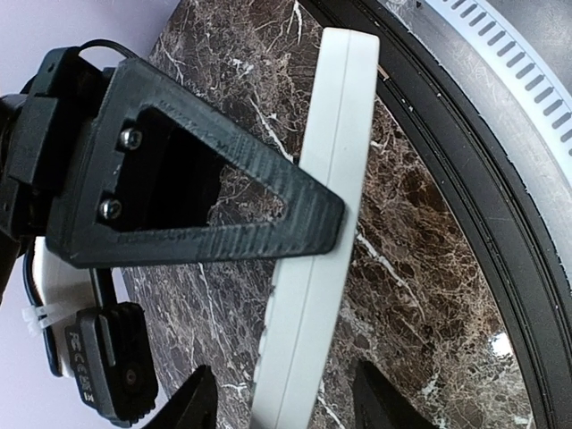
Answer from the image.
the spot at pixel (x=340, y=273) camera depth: 3.2 inches
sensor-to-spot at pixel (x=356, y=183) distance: 3.3 inches
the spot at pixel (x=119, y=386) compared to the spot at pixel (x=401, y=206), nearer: The spot at pixel (x=119, y=386)
